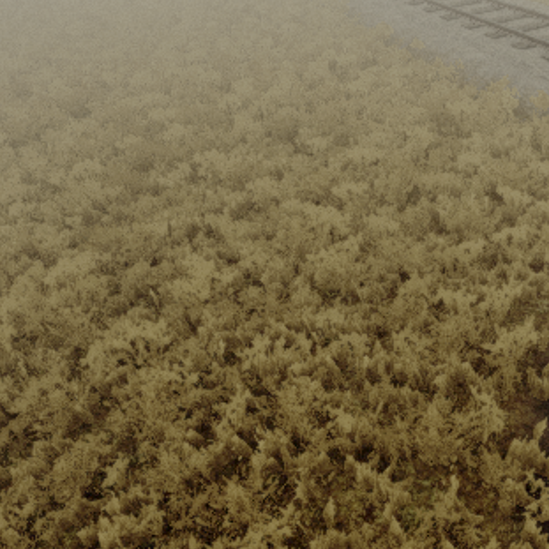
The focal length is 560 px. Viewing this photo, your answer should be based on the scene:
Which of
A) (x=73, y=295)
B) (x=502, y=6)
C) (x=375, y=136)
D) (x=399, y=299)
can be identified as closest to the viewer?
(x=399, y=299)

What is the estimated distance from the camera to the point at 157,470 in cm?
616

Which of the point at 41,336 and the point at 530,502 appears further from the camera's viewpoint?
the point at 41,336

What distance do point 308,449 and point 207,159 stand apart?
7237mm

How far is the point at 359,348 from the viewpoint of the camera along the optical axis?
6706 mm

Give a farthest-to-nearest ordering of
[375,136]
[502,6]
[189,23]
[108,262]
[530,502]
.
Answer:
[189,23]
[502,6]
[375,136]
[108,262]
[530,502]

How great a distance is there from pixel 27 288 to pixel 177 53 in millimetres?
10726

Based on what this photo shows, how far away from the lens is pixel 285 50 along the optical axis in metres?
16.4

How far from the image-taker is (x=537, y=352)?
6382 millimetres

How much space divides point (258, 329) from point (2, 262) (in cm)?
421

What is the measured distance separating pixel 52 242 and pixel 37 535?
487cm

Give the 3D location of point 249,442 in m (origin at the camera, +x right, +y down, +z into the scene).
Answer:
(-0.19, 1.73, 6.40)

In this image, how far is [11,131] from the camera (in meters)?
13.9

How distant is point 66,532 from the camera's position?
6.16 meters

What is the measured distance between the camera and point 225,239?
31.2 ft

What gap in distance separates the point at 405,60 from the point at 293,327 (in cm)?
965

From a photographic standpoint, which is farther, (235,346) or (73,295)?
(73,295)

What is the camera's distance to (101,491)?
6406 mm

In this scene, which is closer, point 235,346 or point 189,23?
point 235,346

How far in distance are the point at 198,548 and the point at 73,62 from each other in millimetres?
16847

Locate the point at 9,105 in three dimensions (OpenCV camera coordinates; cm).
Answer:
(-640, -432, 1522)

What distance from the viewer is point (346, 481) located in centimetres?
578

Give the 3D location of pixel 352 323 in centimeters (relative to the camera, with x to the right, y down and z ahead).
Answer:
(100, 59, 713)
